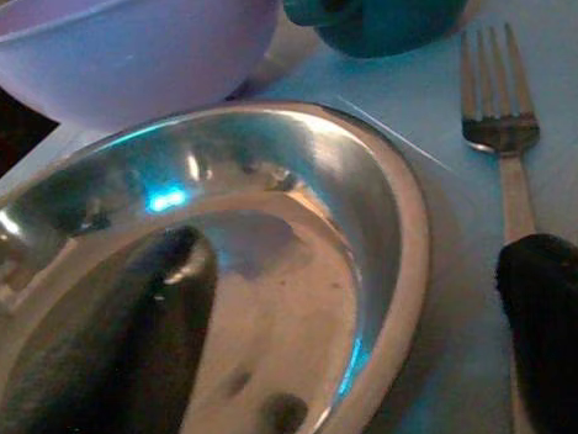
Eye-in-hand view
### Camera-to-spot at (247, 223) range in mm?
Approximately 165 millimetres.

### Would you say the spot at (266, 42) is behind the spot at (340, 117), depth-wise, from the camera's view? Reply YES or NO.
YES.

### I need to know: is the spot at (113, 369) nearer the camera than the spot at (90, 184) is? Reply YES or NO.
YES.

